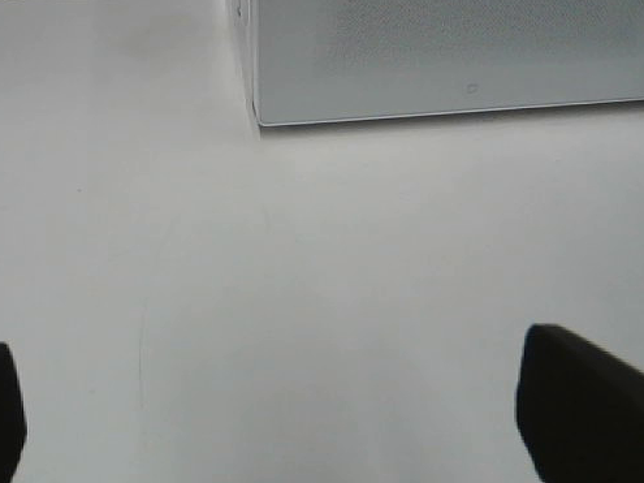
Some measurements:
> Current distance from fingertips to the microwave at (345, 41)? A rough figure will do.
39 centimetres
